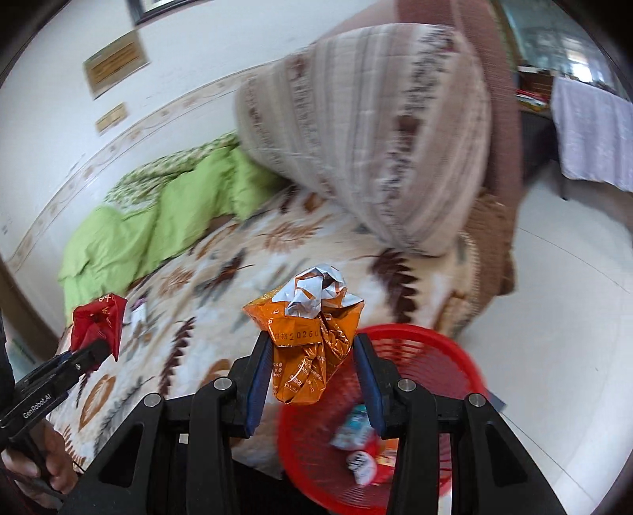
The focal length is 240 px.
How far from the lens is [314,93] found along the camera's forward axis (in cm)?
31.6

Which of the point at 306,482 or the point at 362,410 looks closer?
the point at 306,482

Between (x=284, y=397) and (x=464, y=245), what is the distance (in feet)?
1.192

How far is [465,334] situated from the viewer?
2.012 feet

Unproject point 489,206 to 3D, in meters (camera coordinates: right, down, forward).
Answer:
(0.333, -0.126, 0.355)

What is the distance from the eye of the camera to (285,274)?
430 mm

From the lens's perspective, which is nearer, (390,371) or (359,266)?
(390,371)

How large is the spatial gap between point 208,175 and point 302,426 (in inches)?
31.48

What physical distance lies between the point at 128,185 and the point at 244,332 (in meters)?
0.938

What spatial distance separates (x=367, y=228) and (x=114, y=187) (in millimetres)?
1082

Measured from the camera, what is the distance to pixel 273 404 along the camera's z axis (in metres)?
0.269

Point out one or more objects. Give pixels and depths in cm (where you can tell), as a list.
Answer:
- red basket [435, 345]: 23.1 cm
- red wrapper [99, 325]
- orange foil snack bag [313, 337]: 11.3 cm

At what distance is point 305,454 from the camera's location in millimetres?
206

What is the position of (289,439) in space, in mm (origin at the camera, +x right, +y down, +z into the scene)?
(-23, 167, 203)

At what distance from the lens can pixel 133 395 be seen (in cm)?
30.3

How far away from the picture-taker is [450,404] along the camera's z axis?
0.066 meters

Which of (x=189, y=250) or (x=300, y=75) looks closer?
(x=300, y=75)

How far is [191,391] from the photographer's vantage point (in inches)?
11.35
